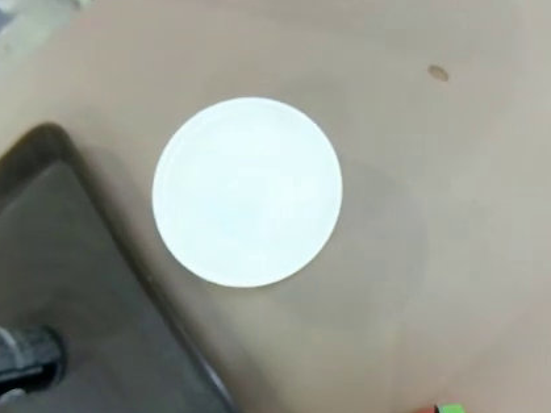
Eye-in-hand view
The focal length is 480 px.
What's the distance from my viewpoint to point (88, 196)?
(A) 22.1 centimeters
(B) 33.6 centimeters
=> B
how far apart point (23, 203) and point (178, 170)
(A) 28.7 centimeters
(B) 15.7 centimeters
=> B
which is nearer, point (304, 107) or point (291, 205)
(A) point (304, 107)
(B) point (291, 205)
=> B
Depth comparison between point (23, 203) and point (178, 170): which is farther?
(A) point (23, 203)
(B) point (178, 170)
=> A
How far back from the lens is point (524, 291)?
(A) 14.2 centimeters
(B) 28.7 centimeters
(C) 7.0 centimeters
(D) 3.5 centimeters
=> B
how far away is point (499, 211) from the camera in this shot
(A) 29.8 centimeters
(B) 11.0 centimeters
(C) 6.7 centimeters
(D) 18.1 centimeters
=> A
